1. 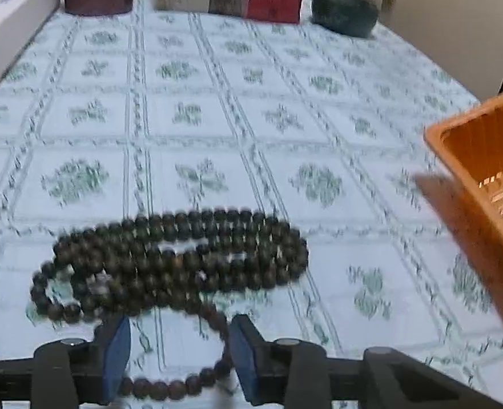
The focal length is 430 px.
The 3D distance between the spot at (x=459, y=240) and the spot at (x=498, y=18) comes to 144.2 centimeters.
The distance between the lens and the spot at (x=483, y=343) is 21.6 centimeters.
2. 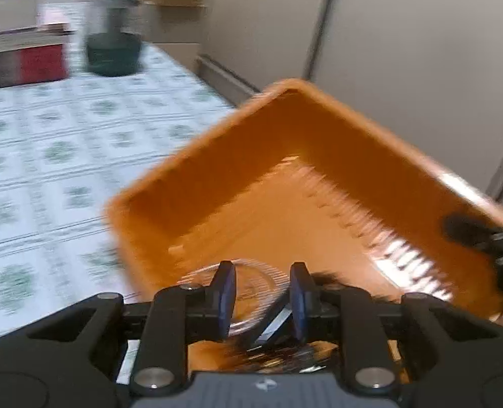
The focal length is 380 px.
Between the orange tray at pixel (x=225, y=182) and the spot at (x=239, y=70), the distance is 159.8 centimeters.
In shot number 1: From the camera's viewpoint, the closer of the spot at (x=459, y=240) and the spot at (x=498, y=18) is the spot at (x=459, y=240).
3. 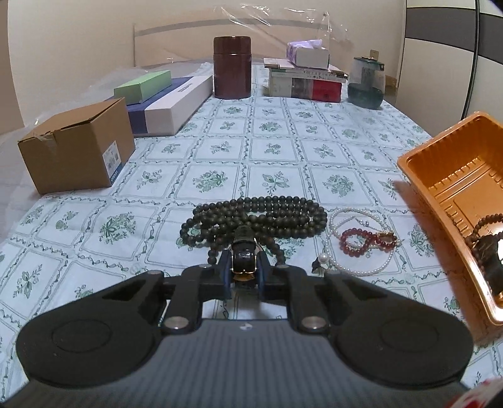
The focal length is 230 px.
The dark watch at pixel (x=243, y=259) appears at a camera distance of 14.0 centimeters.
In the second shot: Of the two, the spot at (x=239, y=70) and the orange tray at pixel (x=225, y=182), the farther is the spot at (x=239, y=70).
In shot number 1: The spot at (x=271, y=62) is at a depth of 49.6 centimeters.
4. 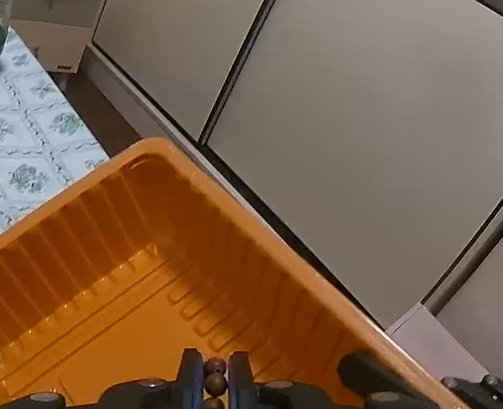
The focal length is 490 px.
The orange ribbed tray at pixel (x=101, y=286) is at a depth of 31.3 centimeters.
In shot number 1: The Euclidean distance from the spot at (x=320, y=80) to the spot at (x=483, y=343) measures 35.0 centimeters.
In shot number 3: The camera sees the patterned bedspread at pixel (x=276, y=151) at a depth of 36.3 centimeters.
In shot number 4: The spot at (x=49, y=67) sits 166.8 centimeters from the camera.
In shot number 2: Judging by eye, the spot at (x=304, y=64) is 144.8 centimeters from the camera.
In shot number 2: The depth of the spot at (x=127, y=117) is 50.5 centimeters.
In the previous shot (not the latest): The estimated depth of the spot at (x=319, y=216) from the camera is 23.5 centimeters.
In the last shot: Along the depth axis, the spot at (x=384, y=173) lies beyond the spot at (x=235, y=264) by 88.7 centimeters.
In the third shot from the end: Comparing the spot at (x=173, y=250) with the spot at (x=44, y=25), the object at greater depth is the spot at (x=44, y=25).
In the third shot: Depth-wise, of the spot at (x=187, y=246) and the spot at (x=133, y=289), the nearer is the spot at (x=133, y=289).
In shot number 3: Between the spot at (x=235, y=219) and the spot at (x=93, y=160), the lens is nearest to the spot at (x=235, y=219).
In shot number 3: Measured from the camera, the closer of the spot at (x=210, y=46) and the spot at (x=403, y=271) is the spot at (x=403, y=271).
